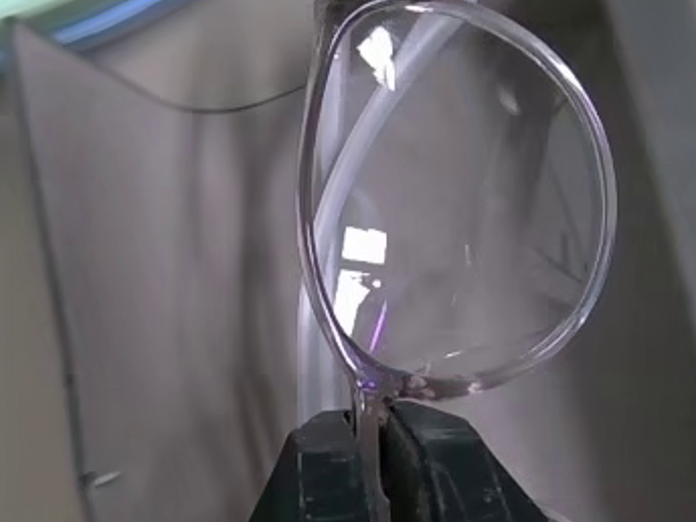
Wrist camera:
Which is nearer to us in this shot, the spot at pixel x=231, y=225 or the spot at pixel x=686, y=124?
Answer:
The spot at pixel x=686, y=124.
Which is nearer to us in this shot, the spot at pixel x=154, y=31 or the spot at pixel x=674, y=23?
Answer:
The spot at pixel x=674, y=23.
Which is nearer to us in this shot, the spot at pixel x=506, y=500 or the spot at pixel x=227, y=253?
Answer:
The spot at pixel x=506, y=500.
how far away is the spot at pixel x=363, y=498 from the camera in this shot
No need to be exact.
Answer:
Approximately 73 mm.
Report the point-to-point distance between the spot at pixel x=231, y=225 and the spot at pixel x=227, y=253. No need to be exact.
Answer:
Approximately 6 mm.
